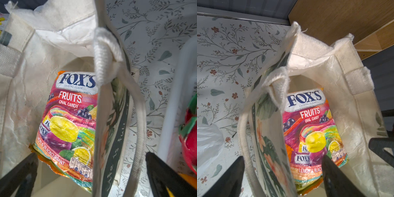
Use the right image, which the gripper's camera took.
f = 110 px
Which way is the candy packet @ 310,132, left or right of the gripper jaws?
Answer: right
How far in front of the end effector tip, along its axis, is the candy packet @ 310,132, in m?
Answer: 0.070 m
